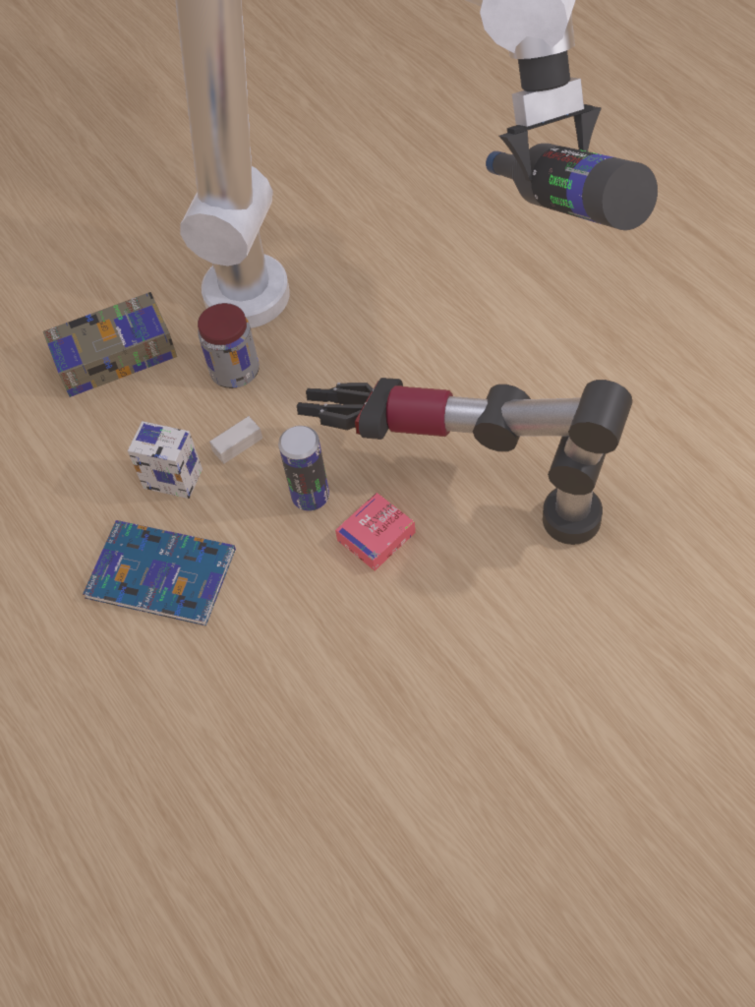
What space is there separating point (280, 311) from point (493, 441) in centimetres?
47.7

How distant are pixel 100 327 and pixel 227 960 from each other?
3.011 feet

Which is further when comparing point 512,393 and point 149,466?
point 149,466

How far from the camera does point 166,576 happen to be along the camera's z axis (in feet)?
5.385

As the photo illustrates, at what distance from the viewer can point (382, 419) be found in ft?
5.201

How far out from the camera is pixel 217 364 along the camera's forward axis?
5.796ft

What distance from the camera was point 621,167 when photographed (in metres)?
1.380

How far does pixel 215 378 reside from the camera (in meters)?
1.803

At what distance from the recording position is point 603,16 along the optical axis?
7.237ft

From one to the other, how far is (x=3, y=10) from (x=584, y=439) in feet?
5.143

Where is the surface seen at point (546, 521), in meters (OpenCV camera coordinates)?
(0.222, 0.024, 1.628)

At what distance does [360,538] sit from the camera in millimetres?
1631

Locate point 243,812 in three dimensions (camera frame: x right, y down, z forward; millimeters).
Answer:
(-160, 368, 1474)

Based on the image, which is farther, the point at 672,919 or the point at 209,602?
the point at 209,602

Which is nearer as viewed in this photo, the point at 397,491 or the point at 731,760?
the point at 731,760

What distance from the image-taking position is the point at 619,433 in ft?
4.660

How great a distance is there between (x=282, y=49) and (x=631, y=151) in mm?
664
